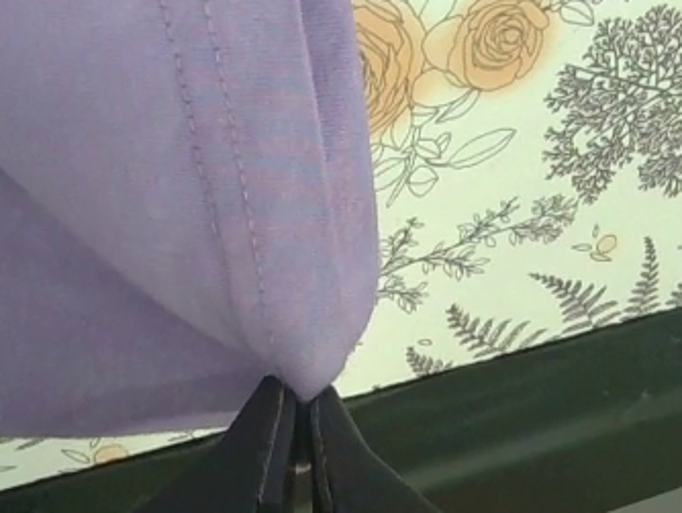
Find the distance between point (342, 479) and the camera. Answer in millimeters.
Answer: 93 millimeters
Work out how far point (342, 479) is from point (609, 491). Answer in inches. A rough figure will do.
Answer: 12 inches
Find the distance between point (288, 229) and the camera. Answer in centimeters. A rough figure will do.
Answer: 13 centimeters
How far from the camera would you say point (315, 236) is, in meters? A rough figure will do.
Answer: 0.13 meters
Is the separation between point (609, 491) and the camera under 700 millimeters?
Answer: Yes
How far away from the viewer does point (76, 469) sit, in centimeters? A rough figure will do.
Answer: 24 centimeters
